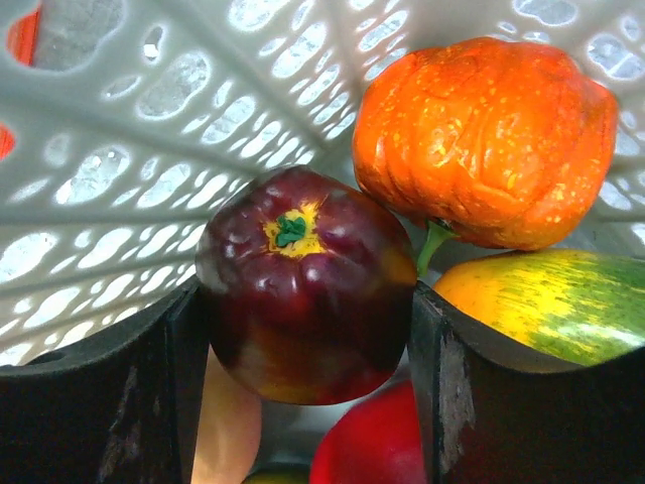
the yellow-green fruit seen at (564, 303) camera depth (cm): 12.2
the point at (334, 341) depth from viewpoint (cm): 11.1
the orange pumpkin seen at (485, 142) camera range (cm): 10.9
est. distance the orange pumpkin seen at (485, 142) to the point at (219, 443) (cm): 13.7
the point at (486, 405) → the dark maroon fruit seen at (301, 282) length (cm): 5.2
